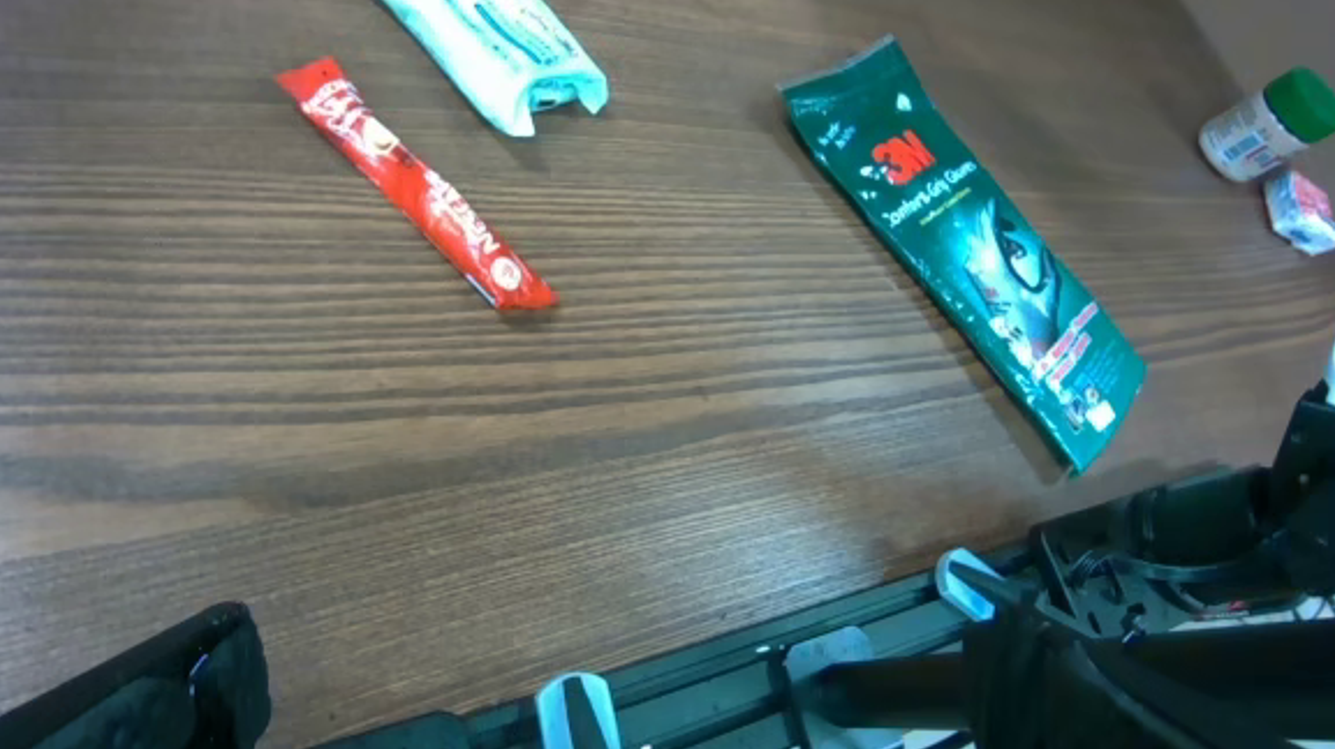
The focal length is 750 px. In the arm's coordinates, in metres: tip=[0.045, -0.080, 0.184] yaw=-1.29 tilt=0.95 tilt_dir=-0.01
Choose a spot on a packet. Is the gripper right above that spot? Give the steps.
Packet: pixel (1037, 329)
Spot straight below the gripper: (404, 692)
Gap right in the image ≈ 0.350 m
Gap up in the image ≈ 0.214 m
Image right, in the arm's axes = (cos(yaw), sin(yaw)) = (cos(-1.29), sin(-1.29)) = (0.277, -0.961)
Image up, in the arm's axes = (-sin(yaw), cos(yaw)) = (0.961, 0.277)
Move = gap right · image right + gap up · image up = 0.350 · (0.277, -0.961) + 0.214 · (0.961, 0.277) = (0.303, -0.277) m
Goal = tip + move = (0.045, -0.080) + (0.303, -0.277) = (0.348, -0.357) m
Distance to move = √(0.303² + (-0.277)²) = 0.411 m
Lined up (within 0.02 m)? 0.411 ≥ 0.02, so no
